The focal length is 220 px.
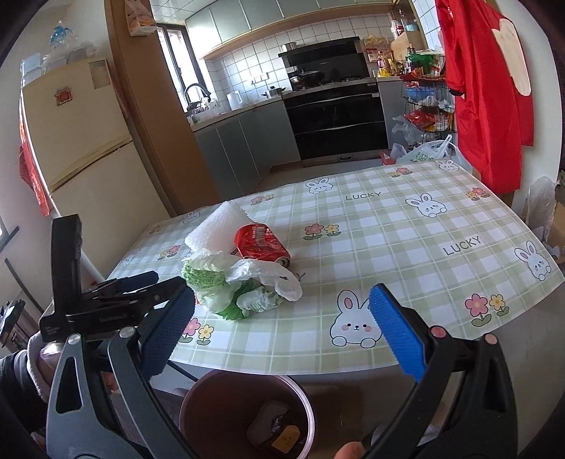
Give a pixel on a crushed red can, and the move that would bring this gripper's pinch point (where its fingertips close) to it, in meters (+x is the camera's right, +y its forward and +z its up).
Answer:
(261, 244), offset (-0.040, 0.271, 0.004)

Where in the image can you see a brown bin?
(247, 417)

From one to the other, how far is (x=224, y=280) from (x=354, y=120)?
6.605ft

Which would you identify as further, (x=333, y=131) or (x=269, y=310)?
(x=333, y=131)

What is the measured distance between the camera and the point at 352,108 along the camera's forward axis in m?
1.737

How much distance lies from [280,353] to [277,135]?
2157mm

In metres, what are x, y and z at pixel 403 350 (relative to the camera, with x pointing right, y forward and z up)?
(0.052, 0.071, -0.053)

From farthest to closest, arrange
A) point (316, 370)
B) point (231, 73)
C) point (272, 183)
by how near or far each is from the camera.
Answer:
point (231, 73) → point (272, 183) → point (316, 370)

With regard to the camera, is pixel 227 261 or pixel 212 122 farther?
pixel 212 122

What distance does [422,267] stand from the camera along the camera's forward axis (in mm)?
299

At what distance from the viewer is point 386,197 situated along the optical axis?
19.28 inches

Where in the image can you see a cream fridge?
[78,141]

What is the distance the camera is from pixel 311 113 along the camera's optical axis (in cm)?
188.4

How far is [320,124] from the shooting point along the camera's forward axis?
6.322ft

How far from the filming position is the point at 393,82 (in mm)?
1416

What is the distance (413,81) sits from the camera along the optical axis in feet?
3.283

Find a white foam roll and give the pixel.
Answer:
(219, 230)

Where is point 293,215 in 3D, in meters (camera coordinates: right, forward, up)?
(0.026, 0.548, 0.027)

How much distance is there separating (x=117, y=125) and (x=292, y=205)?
86.4 cm

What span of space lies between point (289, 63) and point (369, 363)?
2.661m

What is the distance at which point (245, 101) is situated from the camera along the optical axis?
2.452 meters
